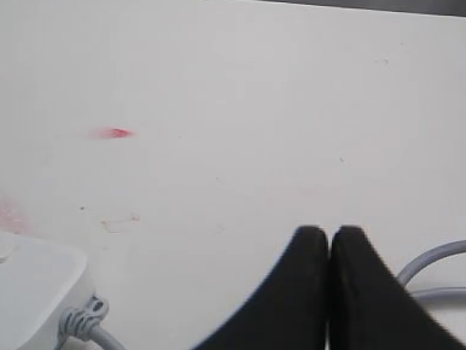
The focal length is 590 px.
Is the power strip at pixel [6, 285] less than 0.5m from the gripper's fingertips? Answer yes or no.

Yes.

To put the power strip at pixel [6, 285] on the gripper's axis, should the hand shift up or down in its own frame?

Down.

